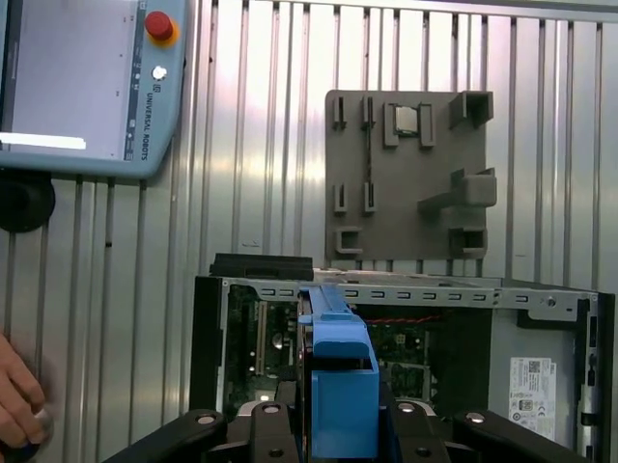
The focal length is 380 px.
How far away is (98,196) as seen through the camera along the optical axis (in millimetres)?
484

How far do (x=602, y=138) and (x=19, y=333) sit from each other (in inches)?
31.59

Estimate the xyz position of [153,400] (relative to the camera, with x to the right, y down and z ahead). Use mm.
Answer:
(-194, 209, 481)

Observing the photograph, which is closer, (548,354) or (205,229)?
(548,354)

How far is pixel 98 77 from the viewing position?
0.46 meters

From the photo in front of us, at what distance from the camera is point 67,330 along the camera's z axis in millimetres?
478

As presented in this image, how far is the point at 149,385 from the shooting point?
481mm

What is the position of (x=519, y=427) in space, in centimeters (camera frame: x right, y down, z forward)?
(5.8, 5.3, 10.4)

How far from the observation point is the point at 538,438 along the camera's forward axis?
0.10 m

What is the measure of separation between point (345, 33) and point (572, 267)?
0.43 meters

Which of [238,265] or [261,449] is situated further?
[238,265]

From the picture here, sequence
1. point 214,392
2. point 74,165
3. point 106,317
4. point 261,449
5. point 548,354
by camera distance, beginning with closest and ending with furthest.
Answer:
1. point 261,449
2. point 214,392
3. point 548,354
4. point 74,165
5. point 106,317

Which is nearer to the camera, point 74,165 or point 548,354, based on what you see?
point 548,354

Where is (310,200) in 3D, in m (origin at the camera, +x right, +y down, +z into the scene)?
(0.005, -0.046, 0.495)

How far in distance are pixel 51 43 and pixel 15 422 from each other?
43.9 cm

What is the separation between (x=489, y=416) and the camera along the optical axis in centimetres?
11.0

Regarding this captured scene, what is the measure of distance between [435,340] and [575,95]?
38.3cm

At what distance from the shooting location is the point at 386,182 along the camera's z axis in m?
0.49

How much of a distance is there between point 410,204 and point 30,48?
1.650ft

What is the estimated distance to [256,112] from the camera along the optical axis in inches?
19.49

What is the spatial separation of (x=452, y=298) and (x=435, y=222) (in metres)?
0.19

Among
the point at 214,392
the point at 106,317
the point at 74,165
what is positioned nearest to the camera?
the point at 214,392

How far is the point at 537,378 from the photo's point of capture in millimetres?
338
